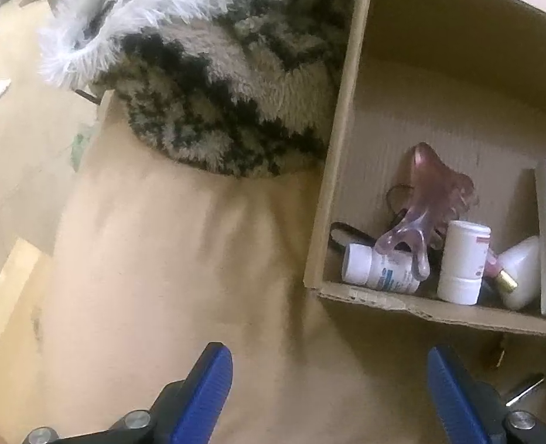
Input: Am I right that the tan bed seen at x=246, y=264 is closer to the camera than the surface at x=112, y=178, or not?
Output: Yes.
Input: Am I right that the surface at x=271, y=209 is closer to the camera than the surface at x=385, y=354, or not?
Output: No.
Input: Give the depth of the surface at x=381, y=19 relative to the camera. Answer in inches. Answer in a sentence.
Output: The surface at x=381, y=19 is at a depth of 8.0 inches.
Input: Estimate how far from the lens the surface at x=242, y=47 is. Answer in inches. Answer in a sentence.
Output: The z-distance from the camera to the surface at x=242, y=47 is 8.7 inches.
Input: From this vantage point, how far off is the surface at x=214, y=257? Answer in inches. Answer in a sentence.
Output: The distance between the lens and the surface at x=214, y=257 is 9.1 inches.
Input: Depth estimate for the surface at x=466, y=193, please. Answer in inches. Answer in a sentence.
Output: The image puts the surface at x=466, y=193 at a depth of 8.6 inches.
